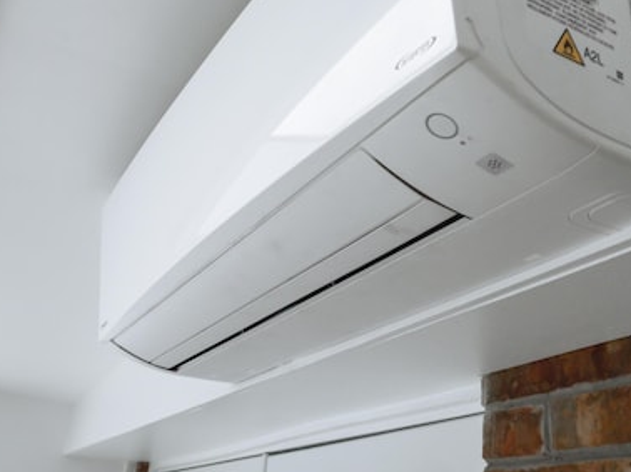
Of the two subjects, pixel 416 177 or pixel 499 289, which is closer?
pixel 416 177

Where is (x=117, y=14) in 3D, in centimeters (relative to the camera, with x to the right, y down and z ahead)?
(-25, -28, 96)

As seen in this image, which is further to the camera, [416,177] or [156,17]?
[156,17]

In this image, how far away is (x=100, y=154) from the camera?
125cm

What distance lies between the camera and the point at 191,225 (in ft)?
2.77

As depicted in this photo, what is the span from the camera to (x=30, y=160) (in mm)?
1276

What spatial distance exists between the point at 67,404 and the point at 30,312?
0.93 metres

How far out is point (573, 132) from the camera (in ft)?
1.59

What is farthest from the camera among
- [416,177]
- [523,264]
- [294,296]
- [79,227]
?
[79,227]

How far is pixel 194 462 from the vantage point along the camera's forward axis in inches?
89.1

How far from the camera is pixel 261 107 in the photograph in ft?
2.37

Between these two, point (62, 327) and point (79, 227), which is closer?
point (79, 227)

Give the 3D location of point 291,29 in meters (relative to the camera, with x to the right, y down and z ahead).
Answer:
(-0.02, -0.20, 0.70)

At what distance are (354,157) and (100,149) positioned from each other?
2.55ft

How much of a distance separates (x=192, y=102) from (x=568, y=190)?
0.54m

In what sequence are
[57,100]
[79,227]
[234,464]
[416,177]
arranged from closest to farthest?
[416,177] → [57,100] → [79,227] → [234,464]

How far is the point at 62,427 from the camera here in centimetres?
268

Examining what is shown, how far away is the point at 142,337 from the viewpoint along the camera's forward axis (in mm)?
1101

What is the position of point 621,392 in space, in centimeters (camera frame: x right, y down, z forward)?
(32, 17, 79)

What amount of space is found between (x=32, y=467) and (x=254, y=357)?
1.81m

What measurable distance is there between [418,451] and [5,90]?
841 millimetres

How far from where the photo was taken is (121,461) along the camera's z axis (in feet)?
8.77

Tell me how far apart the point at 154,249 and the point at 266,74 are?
34cm
